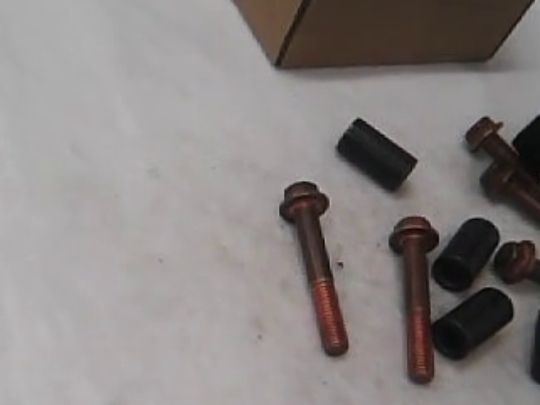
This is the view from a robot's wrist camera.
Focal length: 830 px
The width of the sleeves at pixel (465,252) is 1.8 cm.
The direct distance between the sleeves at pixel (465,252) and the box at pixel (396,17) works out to 13.4 cm.
